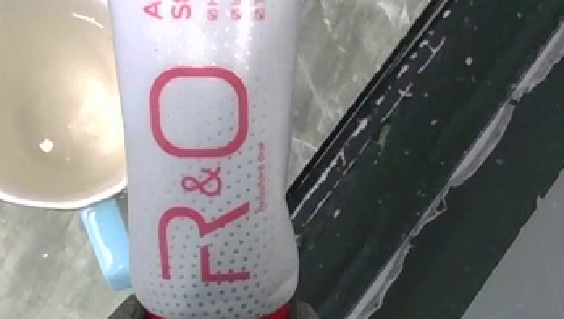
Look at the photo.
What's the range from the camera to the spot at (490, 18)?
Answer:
42.0 centimeters from the camera.
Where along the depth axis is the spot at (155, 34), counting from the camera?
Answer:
10.7 centimeters.
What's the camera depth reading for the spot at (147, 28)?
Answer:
10.7 centimeters, roughly.
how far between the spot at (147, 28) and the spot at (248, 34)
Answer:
Just about 1.5 centimeters.
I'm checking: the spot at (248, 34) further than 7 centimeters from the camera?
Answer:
yes
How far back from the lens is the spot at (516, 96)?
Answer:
Somewhere near 41.8 centimeters.
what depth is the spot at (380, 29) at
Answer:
I'd say 40.4 centimeters.
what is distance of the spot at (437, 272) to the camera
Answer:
40.0 centimeters, roughly.
